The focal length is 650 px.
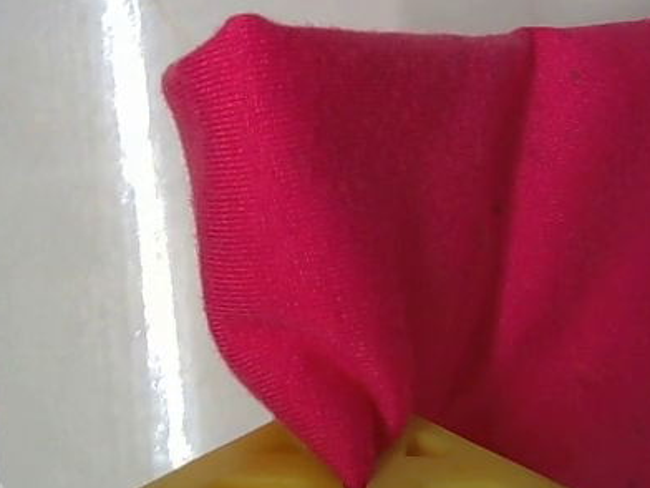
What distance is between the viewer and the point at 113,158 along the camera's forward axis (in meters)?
0.167

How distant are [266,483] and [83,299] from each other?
0.114 metres

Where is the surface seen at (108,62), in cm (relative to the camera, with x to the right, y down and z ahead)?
(-5.5, -4.6, 16.4)

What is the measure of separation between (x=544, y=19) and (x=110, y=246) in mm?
122

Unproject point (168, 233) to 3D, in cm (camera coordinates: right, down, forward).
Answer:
(-4.0, -0.3, 16.7)

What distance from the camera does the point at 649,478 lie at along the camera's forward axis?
13.7 centimetres

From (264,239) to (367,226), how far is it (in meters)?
0.013

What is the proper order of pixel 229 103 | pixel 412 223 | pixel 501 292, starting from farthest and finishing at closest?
1. pixel 501 292
2. pixel 412 223
3. pixel 229 103

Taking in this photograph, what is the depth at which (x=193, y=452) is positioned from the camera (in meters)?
0.172

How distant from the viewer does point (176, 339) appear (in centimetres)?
17.0

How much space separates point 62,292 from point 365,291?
0.400ft

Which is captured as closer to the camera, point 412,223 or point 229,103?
point 229,103

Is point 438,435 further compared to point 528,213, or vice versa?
point 528,213

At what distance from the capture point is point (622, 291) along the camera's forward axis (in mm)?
135

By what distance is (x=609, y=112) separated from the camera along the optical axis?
5.07 inches

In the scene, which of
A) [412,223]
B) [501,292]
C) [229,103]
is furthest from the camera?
[501,292]

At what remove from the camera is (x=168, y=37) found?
16.2 centimetres

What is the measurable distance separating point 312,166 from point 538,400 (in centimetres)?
8.6

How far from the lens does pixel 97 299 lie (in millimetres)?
171

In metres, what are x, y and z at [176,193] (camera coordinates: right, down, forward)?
(-0.037, -0.013, 0.166)

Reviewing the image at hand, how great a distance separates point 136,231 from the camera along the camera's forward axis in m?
0.168

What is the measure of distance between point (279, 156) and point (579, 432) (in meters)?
0.099

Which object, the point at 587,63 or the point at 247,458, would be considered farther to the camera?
the point at 587,63
